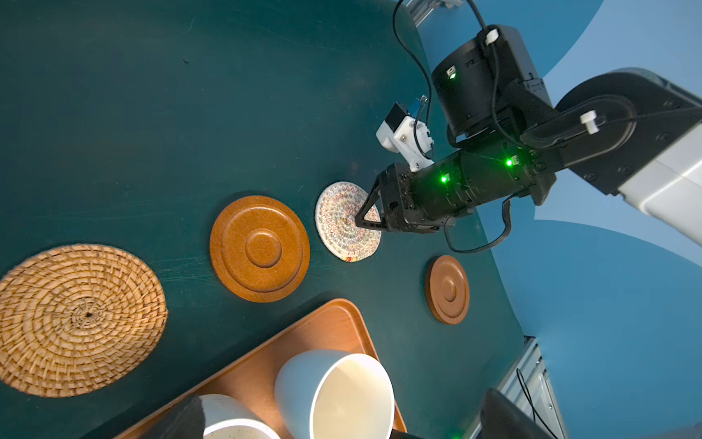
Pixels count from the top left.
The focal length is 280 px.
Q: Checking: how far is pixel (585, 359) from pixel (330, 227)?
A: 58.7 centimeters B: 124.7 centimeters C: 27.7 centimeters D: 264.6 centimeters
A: A
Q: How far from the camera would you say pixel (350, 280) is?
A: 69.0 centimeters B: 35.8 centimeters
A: B
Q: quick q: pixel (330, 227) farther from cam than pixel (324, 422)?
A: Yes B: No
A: A
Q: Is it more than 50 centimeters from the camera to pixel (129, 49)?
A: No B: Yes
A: A
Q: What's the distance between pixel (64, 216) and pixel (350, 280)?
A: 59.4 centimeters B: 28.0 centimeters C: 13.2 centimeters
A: B
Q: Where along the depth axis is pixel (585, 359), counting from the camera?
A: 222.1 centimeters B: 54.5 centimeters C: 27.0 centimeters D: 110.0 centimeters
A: B
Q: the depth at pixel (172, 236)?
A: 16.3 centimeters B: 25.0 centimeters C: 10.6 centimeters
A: B
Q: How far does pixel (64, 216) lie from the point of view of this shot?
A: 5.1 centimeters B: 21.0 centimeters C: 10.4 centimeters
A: B
